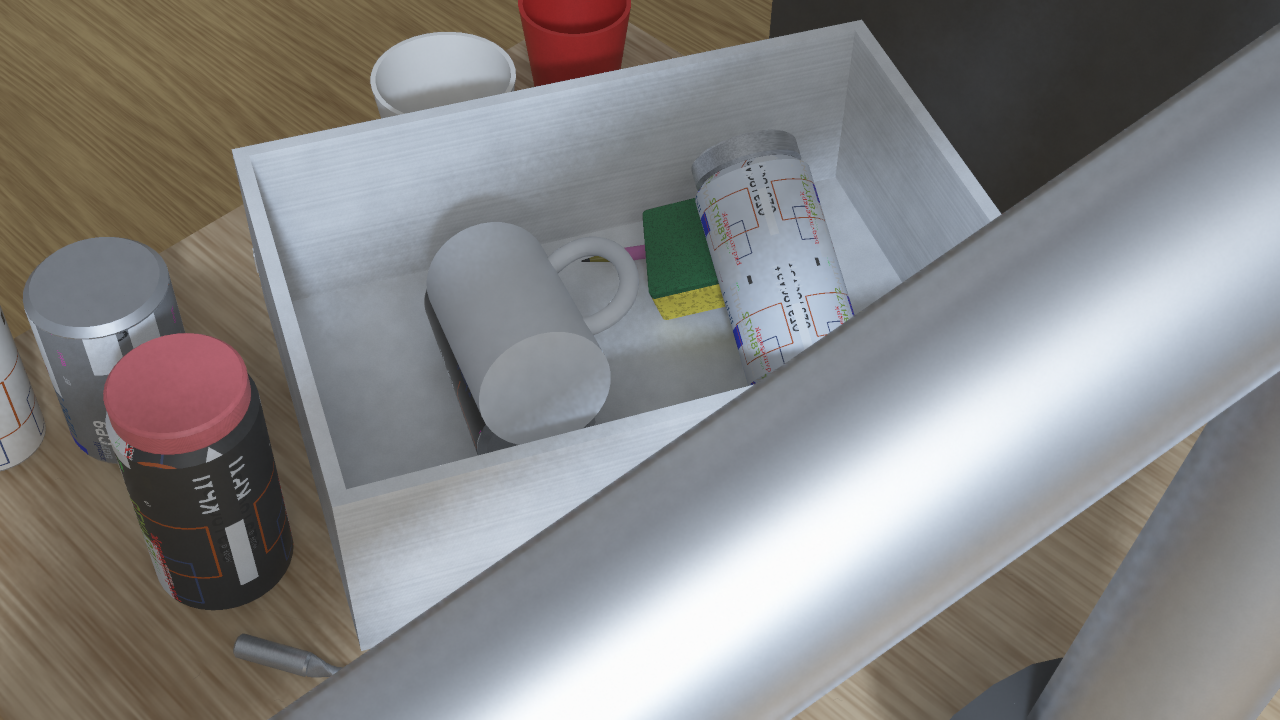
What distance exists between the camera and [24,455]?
36.10 inches

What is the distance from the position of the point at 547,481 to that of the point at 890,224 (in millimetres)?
329

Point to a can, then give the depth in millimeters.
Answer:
[96,323], 844 millimeters

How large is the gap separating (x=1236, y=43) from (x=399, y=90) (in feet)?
1.819

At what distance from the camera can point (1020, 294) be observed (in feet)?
1.177

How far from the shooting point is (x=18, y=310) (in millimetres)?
2059

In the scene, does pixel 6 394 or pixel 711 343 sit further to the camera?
pixel 711 343

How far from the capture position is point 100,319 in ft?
2.777

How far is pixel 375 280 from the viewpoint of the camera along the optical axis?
101.6 centimetres

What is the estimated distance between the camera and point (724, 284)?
915 millimetres

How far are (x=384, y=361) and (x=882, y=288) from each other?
0.304 metres

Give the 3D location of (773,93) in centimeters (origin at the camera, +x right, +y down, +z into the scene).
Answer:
(8.1, -16.2, 101.6)

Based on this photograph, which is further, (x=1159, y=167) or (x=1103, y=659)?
(x=1103, y=659)

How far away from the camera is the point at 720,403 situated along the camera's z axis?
801 millimetres

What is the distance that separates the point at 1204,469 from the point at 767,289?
0.388 m

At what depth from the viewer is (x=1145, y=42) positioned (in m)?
1.167

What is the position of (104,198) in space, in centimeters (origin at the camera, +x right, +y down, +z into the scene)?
(-70.4, -21.2, 219.7)

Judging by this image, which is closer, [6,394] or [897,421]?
[897,421]
